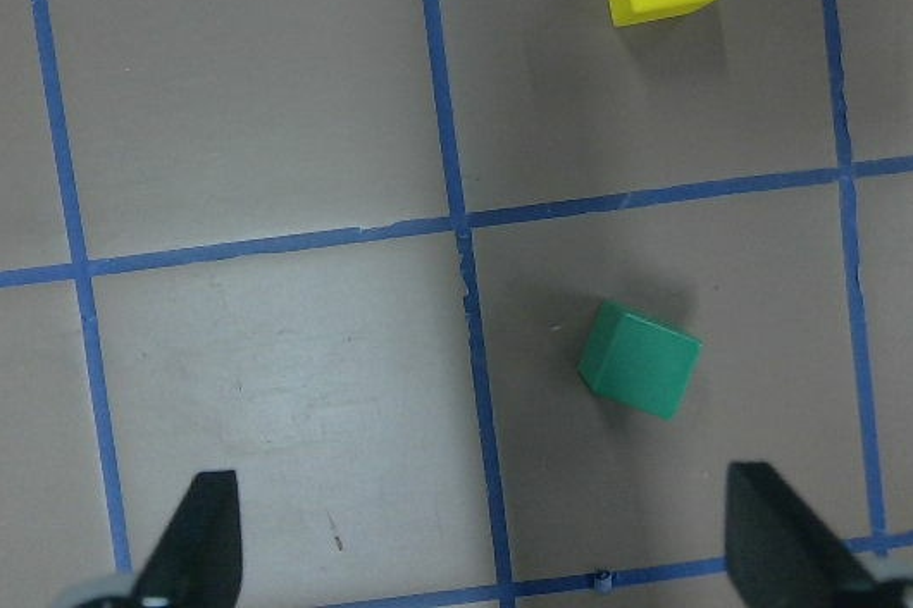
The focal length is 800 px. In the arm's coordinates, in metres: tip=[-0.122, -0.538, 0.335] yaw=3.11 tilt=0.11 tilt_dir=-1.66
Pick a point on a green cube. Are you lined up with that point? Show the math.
Green cube: pixel (638, 359)
Going straight down, the gripper lands at: (436, 287)
Offset right in the image ≈ 0.112 m
Offset up in the image ≈ -0.036 m
Image right, in the arm's axes = (cos(yaw), sin(yaw)) = (cos(3.11), sin(3.11)) = (-1.000, 0.032)
Image up, in the arm's axes = (-sin(yaw), cos(yaw)) = (-0.032, -1.000)
Move = offset right · image right + offset up · image up = 0.112 · (-1.000, 0.032) + (-0.036) · (-0.032, -1.000) = (-0.111, 0.040) m
Target = tip + move = (-0.122, -0.538) + (-0.111, 0.040) = (-0.233, -0.498) m
Distance to move = √((-0.111)² + 0.040²) = 0.118 m
Lined up (within 0.02 m)? 0.118 ≥ 0.02, so no
